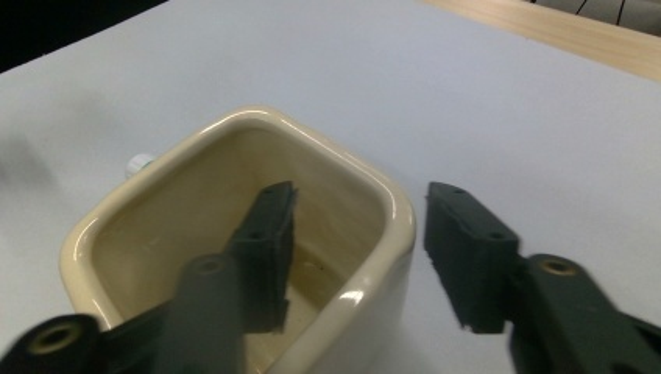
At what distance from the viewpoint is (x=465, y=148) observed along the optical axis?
0.236 meters

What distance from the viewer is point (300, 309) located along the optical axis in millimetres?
183

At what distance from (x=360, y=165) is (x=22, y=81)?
17.27 inches

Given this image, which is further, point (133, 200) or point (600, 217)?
point (600, 217)

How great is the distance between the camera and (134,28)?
40.0 cm

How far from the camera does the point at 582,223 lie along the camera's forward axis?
0.194 metres

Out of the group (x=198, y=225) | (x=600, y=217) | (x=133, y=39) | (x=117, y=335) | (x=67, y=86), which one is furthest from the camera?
(x=133, y=39)

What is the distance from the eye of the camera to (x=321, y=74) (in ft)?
1.002

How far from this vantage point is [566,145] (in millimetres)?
227

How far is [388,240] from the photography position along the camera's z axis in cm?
8.4

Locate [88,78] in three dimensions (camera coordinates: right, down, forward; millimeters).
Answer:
(-250, -113, 348)

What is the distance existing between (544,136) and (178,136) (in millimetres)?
278

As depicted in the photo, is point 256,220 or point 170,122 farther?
point 170,122

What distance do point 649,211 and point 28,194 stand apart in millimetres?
422

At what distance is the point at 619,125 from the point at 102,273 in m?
0.306

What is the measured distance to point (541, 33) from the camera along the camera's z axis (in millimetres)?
339

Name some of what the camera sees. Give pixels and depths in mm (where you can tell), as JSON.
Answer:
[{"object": "cream cup", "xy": [155, 204], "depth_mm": 114}, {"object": "white table", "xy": [498, 109], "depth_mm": 254}, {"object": "glue stick", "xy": [139, 164]}]

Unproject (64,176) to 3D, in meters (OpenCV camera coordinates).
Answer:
(-0.210, -0.009, 0.266)
